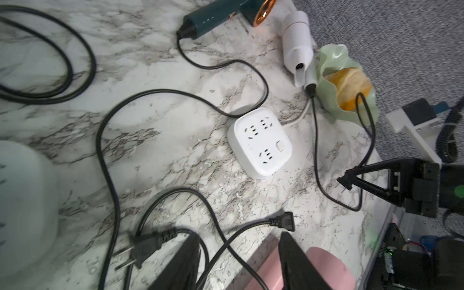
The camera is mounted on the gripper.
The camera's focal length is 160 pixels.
If the robot picked up the white square power strip, it would carry it to the two-prong plug @ 145,244 by moving it to the left in the frame.
the depth move for the black plug @ 282,221 to reach the two-prong plug @ 145,244, relative to the camera, is closer
Along the camera's depth axis, the two-prong plug @ 145,244 relative to the white square power strip is closer.
The correct sideways move for the gripper to avoid the black plug @ 282,221 is to the left.
Vertical direction in the photo, the two-prong plug @ 145,244 to the white square power strip: up.
The vertical direction in the picture that takes the white square power strip to the black plug @ 282,221 is down.
